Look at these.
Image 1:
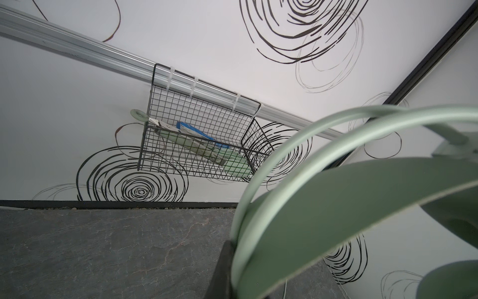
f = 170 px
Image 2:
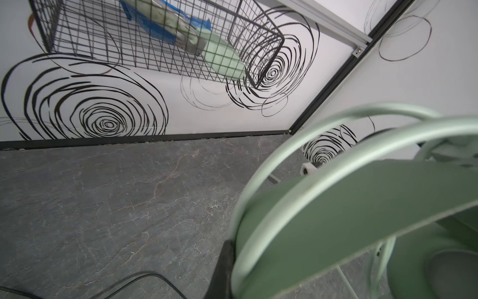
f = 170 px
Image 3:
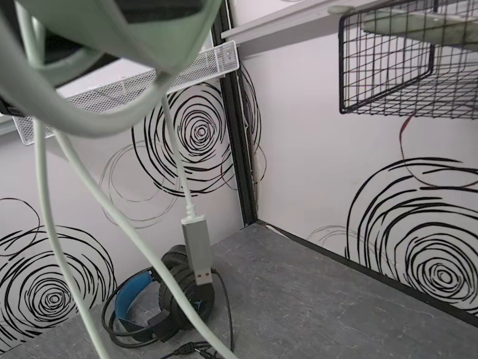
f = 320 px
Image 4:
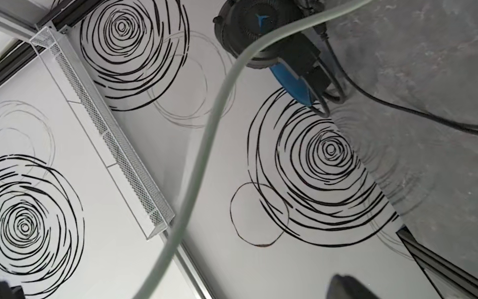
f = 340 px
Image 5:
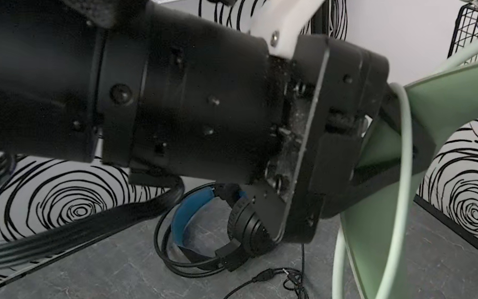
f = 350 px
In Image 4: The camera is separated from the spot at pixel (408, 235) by 0.718 m.
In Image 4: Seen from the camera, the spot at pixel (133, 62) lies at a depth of 0.708 m.
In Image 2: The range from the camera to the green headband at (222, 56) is 0.231 m.
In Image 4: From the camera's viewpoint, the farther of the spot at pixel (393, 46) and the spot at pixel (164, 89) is the spot at pixel (164, 89).
